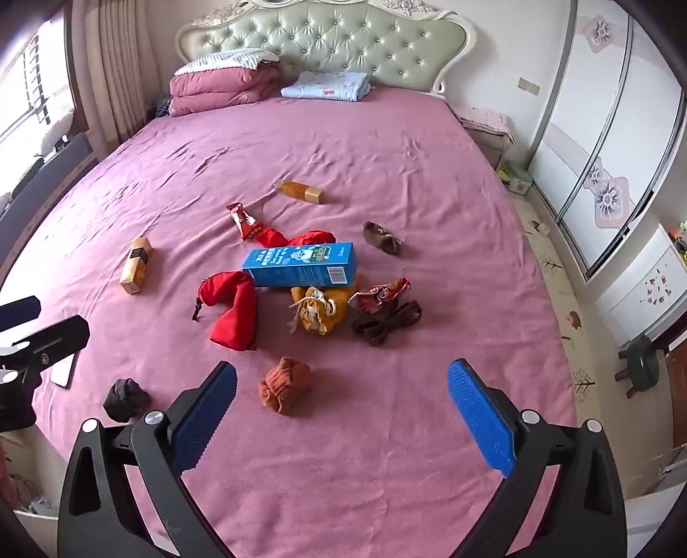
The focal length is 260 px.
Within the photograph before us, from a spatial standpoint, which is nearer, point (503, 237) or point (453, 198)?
point (503, 237)

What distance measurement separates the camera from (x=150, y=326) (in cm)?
37.3

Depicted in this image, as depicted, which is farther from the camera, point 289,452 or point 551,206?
point 551,206

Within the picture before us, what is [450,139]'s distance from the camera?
88.8 centimetres

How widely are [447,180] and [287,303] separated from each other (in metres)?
0.575

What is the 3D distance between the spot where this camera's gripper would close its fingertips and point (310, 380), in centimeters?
21.8

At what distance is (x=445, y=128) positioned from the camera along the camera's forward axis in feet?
3.210

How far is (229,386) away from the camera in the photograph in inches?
4.13

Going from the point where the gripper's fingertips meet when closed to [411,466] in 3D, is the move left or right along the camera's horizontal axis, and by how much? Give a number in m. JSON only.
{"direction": "right", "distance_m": 0.089}

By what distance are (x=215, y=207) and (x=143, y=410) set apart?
471 millimetres

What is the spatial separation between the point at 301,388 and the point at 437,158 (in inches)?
31.58

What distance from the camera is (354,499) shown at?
24.9cm

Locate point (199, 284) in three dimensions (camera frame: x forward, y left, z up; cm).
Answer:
(43.0, 25.8, 0.8)

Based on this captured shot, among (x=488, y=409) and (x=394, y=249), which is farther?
(x=394, y=249)

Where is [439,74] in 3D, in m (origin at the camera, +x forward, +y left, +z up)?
(1.229, -0.649, 1.422)

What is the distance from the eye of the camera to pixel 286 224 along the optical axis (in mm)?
530

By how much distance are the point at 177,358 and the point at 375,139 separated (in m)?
0.868

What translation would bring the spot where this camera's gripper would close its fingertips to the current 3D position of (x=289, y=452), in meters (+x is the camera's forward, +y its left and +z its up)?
(0.156, 0.067, -0.172)

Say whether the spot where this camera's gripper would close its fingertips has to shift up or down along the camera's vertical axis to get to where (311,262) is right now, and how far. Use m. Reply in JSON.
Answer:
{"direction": "up", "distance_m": 0.073}

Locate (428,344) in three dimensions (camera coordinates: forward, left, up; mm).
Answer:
(382, -133, -86)

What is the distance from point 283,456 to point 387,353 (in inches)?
8.09

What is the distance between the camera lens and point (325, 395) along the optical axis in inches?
13.15

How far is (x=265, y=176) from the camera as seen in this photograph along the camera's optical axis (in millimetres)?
642

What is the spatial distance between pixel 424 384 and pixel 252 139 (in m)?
0.922

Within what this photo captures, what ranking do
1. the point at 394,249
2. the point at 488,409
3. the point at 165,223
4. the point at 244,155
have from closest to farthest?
the point at 488,409 → the point at 394,249 → the point at 165,223 → the point at 244,155

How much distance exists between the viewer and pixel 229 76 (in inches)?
38.57

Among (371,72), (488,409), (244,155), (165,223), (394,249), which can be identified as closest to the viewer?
(488,409)
